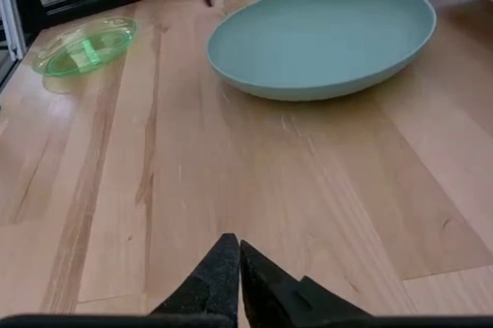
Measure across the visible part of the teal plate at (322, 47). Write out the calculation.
Physical size ≈ 17.9 cm
Edges: (207, 50), (421, 50)
Apparent size = 421 − 207 = 214 px
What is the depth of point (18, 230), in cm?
26.6
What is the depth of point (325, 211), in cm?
21.0
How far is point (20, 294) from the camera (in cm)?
22.4
